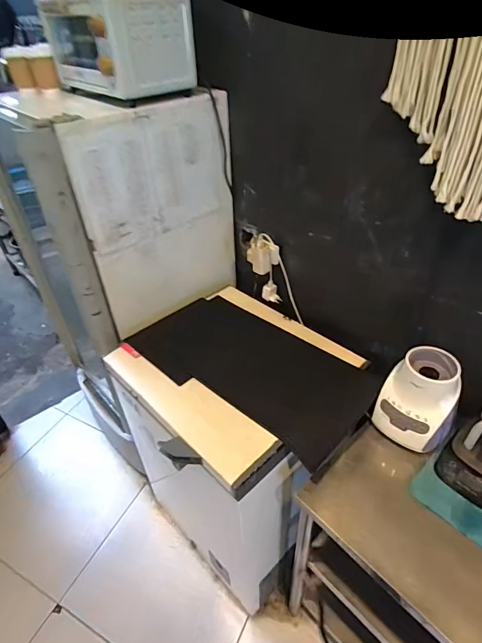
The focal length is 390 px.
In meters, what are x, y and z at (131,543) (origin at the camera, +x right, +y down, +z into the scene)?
(-0.425, 0.861, 1.513)

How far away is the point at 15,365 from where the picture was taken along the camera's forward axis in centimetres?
228.4

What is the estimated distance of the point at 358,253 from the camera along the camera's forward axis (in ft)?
3.261

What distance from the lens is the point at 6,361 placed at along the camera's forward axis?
2.422 m

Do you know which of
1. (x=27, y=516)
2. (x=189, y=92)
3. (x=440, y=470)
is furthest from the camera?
(x=27, y=516)

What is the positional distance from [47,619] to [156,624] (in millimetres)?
368

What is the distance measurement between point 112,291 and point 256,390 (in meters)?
0.540

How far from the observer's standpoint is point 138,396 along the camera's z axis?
100.0 cm

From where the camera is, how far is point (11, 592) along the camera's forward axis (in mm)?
1543

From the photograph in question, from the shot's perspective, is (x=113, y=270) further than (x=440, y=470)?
Yes

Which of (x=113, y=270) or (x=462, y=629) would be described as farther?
(x=113, y=270)

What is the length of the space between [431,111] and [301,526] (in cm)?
92.2

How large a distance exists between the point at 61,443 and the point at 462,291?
1.861 metres

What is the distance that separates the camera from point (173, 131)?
3.339 ft

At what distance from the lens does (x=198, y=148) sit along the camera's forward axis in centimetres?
108.3

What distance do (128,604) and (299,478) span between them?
0.931 meters

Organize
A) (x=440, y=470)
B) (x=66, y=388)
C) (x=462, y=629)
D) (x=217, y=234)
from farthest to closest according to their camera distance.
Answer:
(x=66, y=388)
(x=217, y=234)
(x=440, y=470)
(x=462, y=629)

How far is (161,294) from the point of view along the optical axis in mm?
1196

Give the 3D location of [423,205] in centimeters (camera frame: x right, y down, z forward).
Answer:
(37.6, -23.8, 79.8)

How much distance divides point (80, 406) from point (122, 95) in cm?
158.7

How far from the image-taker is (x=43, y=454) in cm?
187.9

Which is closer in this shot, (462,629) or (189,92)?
(462,629)

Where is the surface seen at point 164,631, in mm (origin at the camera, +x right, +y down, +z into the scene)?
(-268, 1092, 1370)
